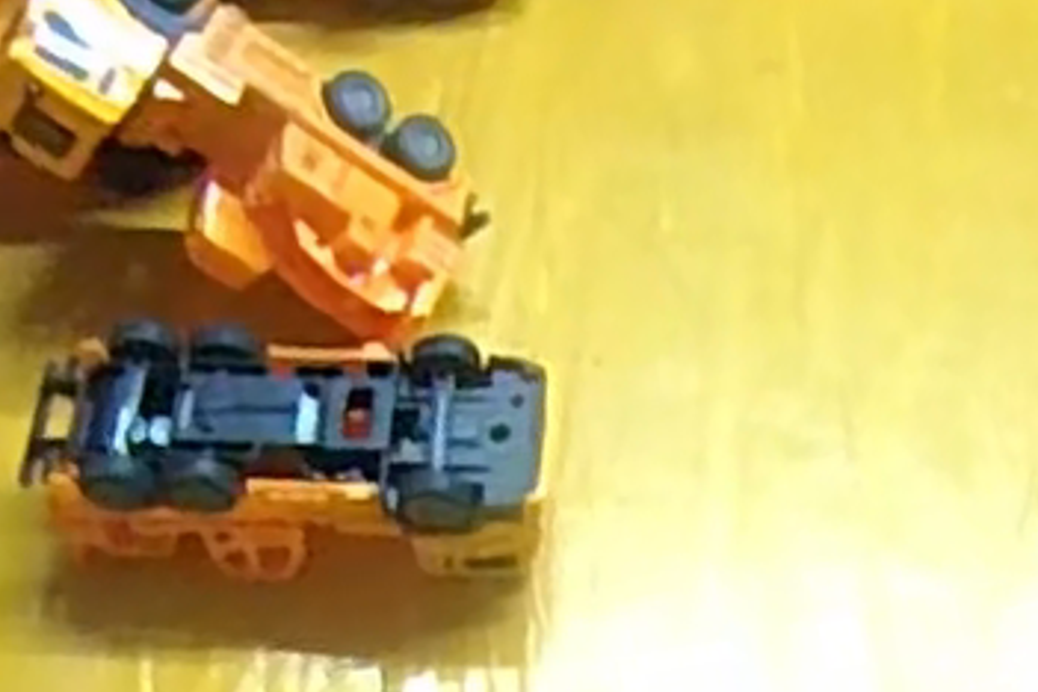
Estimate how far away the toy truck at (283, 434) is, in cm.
38.0
